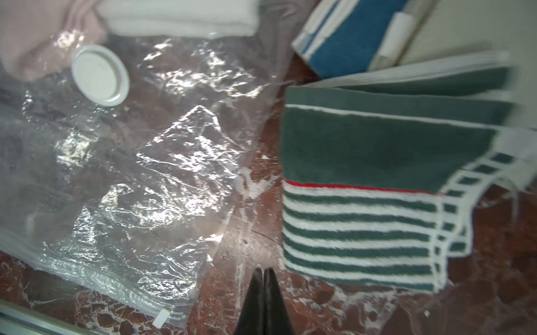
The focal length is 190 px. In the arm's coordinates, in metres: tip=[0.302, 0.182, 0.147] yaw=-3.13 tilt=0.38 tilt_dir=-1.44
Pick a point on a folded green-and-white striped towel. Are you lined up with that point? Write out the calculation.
Folded green-and-white striped towel: pixel (363, 203)
Where the gripper would land: (270, 202)
Offset right in the picture ≈ 0.092 m
Offset up in the picture ≈ 0.011 m
Picture right, in the arm's axes = (cos(yaw), sin(yaw)) = (cos(-3.13), sin(-3.13)) = (-1.000, -0.012)
Picture up, in the arm's axes = (-sin(yaw), cos(yaw)) = (0.012, -1.000)
Move = offset right × picture right + offset up × picture up = 0.092 × (-1.000, -0.012) + 0.011 × (0.012, -1.000) = (-0.092, -0.012) m
New position = tip + move = (0.302, 0.182) + (-0.092, -0.012) = (0.210, 0.170) m
Distance to move = √((-0.092)² + (-0.012)²) = 0.093 m
Lined up (within 0.02 m)? 0.093 ≥ 0.02, so no
